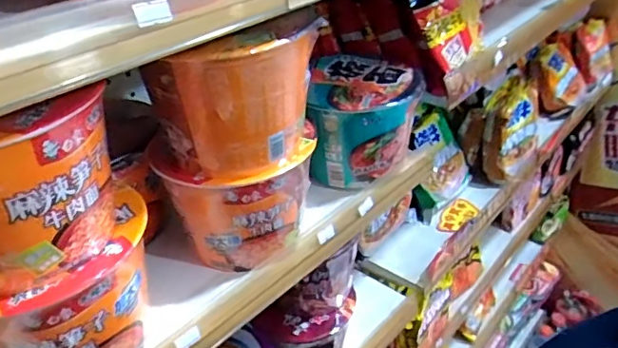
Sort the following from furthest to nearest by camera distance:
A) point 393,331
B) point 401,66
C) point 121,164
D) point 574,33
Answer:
point 574,33
point 393,331
point 401,66
point 121,164

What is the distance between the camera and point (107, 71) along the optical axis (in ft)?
0.925

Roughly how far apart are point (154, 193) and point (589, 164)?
1.176 metres

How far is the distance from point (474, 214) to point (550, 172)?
1.338 feet

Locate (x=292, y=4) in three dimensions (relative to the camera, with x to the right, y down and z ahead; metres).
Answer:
(-0.011, -0.113, 0.357)

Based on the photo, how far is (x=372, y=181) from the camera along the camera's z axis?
0.567 m

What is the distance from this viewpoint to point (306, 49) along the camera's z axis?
1.302 ft

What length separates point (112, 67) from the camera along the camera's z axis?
28.1cm

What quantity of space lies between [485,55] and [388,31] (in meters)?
0.133

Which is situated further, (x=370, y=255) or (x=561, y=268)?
(x=561, y=268)

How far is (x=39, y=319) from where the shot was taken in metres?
0.332

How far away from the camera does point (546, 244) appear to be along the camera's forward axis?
1.423m

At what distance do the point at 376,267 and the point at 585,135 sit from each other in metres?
0.731

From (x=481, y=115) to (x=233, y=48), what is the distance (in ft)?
2.068

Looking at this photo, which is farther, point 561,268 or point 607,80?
point 561,268

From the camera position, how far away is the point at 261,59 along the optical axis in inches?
14.21

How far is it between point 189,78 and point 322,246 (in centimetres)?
21.8

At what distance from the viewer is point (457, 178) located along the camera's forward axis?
89.4 centimetres

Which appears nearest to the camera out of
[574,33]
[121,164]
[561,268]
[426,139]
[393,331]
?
[121,164]

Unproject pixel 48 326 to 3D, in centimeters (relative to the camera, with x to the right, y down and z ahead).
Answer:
(-16.4, 9.6, 33.8)

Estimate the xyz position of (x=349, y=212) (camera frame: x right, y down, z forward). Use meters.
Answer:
(0.040, 0.039, 0.537)

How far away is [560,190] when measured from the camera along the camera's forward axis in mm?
1266

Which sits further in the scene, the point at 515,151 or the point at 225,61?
the point at 515,151
